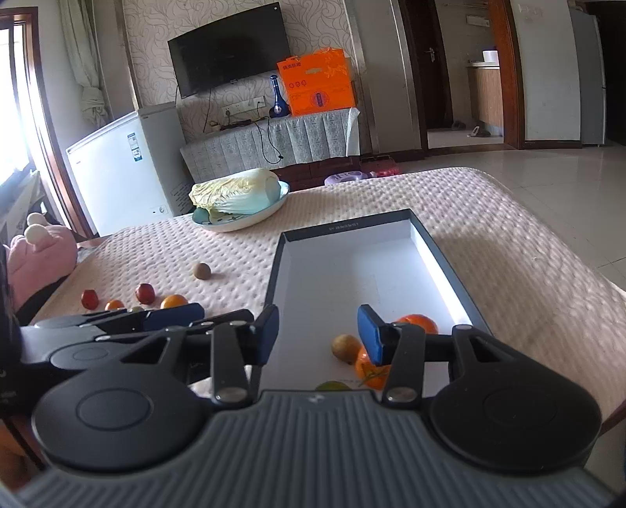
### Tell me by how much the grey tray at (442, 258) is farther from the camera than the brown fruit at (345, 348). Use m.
My estimate is 0.04 meters.

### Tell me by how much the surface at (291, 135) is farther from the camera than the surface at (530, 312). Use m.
My estimate is 1.51 meters.

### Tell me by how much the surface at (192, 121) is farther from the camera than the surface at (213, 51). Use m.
My estimate is 0.35 meters.

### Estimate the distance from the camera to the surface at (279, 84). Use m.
About 1.87 meters from the camera.

